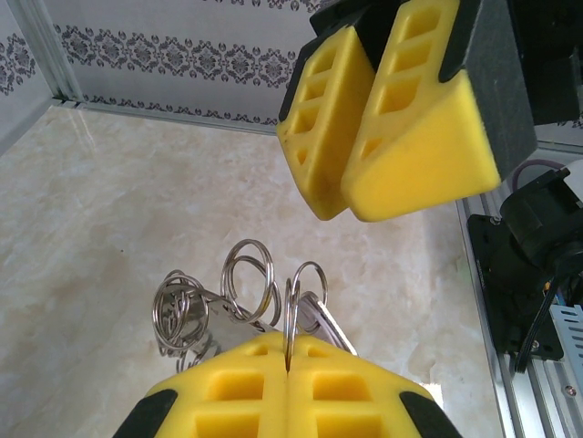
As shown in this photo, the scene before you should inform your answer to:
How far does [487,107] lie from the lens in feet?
0.276

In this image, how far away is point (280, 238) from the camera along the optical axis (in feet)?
1.566

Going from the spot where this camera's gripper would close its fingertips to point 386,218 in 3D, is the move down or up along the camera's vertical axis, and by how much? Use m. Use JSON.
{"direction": "up", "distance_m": 0.035}

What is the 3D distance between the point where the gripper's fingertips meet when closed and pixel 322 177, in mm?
51

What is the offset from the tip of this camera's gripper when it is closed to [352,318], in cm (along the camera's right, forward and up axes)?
(7.6, 31.4, -7.6)

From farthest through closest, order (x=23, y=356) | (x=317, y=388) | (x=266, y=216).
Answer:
(x=266, y=216), (x=23, y=356), (x=317, y=388)

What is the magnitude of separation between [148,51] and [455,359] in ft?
2.209

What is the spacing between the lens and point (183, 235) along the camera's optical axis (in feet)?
1.552

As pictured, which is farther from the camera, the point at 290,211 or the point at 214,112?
the point at 214,112

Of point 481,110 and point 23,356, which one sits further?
point 23,356

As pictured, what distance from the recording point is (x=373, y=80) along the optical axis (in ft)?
0.407

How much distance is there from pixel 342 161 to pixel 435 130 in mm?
36

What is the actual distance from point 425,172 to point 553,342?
424 mm

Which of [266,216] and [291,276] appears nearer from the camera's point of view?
[291,276]

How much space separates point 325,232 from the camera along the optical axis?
0.487 metres

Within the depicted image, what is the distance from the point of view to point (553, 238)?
334mm

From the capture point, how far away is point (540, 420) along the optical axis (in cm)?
34.8

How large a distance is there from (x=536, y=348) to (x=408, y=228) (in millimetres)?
198

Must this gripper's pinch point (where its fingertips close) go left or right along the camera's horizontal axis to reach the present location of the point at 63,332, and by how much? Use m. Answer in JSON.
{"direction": "left", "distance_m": 0.240}

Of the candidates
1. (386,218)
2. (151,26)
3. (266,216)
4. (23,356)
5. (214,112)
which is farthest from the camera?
(214,112)

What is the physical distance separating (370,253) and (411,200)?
386 mm

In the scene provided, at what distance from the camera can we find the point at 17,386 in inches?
13.61

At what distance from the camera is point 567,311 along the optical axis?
42.7cm

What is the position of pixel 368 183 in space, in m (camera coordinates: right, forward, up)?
(0.021, 0.090, 0.010)

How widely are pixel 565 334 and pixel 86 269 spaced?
0.569 meters

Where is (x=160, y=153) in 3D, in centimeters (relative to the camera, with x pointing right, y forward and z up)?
(-20.0, 57.5, 11.0)

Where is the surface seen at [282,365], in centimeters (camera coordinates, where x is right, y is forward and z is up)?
(-0.1, 7.4, -3.0)
